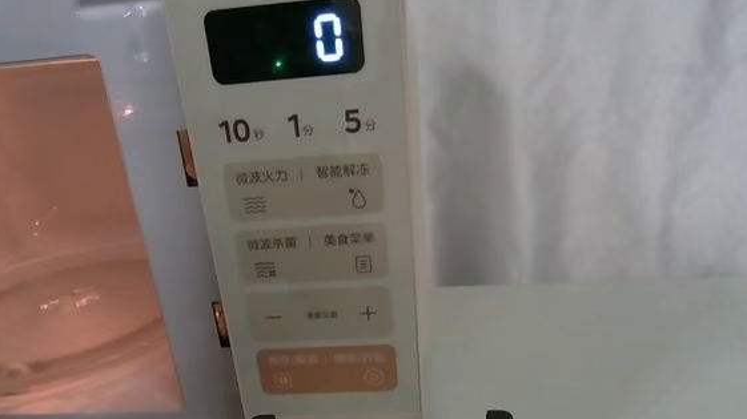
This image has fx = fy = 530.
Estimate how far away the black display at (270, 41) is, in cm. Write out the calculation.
True size ~ 5.2 cm
Edge pixels: (208, 48), (361, 33)
Size in the image = sqrt((361 - 208)**2 + (48 - 33)**2) = 154 px
Distance = focal length * true size / size in the image = 530 * 5.2 / 154 = 17.9 cm
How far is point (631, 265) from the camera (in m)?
0.545
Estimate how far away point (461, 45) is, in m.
0.486
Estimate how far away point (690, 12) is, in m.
0.456
